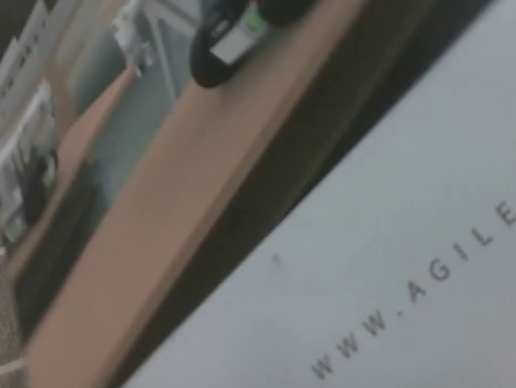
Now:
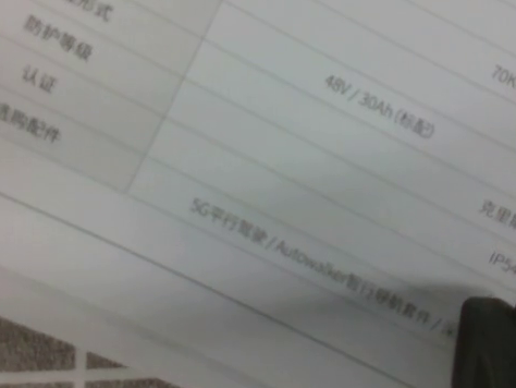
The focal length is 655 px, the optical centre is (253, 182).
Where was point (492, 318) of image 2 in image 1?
on the gripper
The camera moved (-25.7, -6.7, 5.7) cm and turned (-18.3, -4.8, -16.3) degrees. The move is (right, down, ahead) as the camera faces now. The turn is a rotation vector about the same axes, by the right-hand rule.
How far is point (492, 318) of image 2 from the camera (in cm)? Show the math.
Match in image 1: it moves with the camera, so can't triangulate
Depth ≈ 10.1 cm
